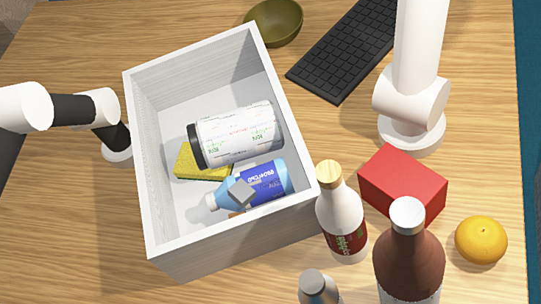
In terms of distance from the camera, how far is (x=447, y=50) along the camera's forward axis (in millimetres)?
886

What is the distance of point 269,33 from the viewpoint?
1.016 metres

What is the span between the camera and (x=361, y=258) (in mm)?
709

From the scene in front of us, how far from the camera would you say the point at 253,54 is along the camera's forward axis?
3.027ft

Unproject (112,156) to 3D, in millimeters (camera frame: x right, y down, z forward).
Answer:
(-291, 9, 897)

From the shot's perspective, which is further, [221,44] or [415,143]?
[221,44]

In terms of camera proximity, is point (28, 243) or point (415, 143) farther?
point (28, 243)

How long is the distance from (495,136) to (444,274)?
0.244m

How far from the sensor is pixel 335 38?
94.5cm

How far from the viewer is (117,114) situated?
2.760ft

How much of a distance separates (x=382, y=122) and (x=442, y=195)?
16.8 cm

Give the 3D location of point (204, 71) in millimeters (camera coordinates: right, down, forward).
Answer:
(-125, -153, 923)

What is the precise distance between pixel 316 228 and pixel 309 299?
175 mm

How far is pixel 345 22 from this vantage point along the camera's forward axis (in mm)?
962

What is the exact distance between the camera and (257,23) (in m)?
1.017

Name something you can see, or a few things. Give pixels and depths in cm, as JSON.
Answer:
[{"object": "keyboard", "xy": [350, 47], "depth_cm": 92.4}, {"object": "bottle", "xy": [260, 180], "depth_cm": 74.0}, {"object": "box", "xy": [401, 181], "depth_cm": 67.9}]

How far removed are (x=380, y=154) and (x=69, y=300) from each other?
0.554m
